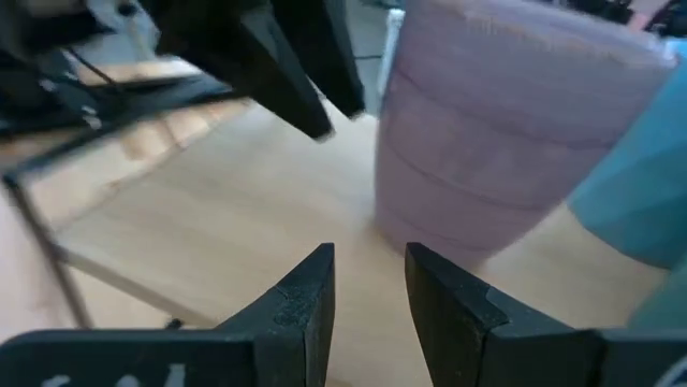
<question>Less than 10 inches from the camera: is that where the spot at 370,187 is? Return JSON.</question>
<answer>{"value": true}</answer>
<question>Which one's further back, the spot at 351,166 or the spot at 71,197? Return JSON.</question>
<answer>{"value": "spot at 71,197"}</answer>
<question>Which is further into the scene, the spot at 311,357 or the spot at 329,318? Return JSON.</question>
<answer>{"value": "spot at 329,318"}</answer>
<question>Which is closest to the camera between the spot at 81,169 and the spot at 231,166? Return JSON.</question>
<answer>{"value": "spot at 231,166"}</answer>
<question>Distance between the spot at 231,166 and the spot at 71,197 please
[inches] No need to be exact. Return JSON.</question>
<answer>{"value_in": 10}</answer>
